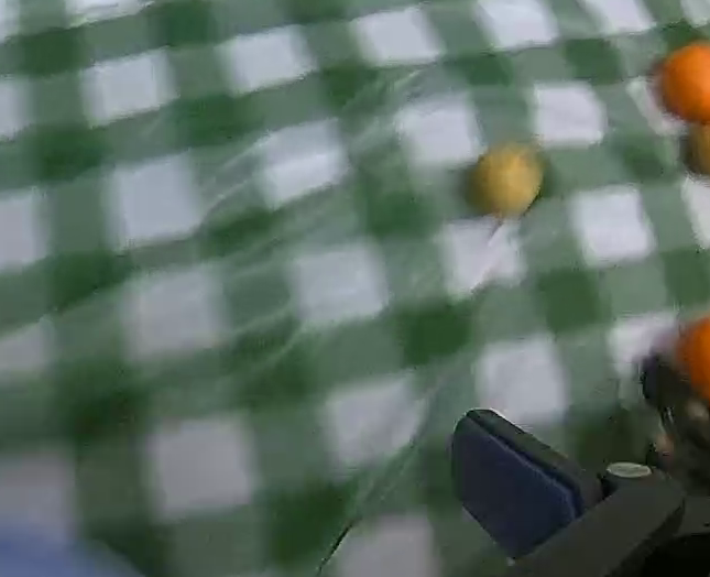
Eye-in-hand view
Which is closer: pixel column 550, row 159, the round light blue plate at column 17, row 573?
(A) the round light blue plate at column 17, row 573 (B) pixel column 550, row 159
(A) the round light blue plate at column 17, row 573

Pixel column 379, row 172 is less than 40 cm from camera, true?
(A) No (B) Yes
(B) Yes

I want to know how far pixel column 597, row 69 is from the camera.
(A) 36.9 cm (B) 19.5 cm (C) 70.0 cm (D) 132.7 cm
(A) 36.9 cm

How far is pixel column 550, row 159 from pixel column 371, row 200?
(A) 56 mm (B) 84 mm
(B) 84 mm

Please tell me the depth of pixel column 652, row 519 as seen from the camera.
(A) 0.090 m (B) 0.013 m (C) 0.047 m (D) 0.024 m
(A) 0.090 m

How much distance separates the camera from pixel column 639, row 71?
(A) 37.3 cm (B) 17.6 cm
(A) 37.3 cm

